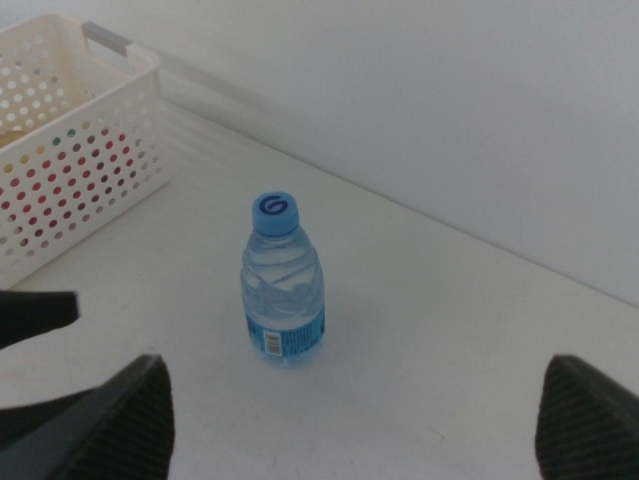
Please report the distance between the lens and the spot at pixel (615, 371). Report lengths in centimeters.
Around 52.1 cm.
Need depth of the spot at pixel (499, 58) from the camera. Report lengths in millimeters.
Around 488 mm.
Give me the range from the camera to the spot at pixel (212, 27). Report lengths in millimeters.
Around 670 mm.
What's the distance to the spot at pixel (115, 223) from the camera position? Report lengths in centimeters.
Around 63.7 cm.
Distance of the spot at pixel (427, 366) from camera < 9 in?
Nope.
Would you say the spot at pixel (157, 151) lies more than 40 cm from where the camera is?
Yep.
